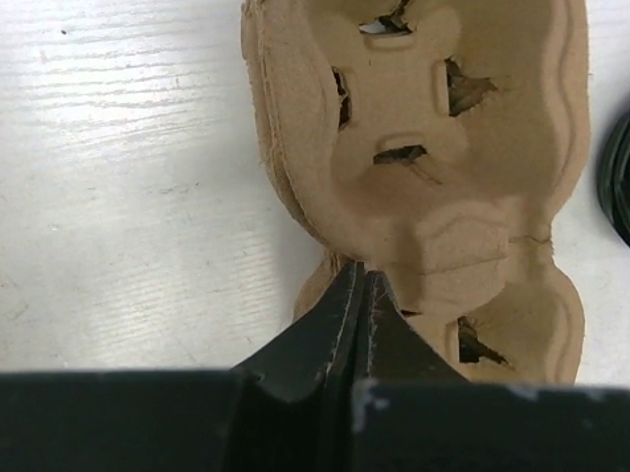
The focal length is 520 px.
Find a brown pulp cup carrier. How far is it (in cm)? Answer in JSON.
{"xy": [416, 25], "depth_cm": 18.3}
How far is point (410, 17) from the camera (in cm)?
17.9
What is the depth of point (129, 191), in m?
0.209
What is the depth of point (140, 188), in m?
0.210
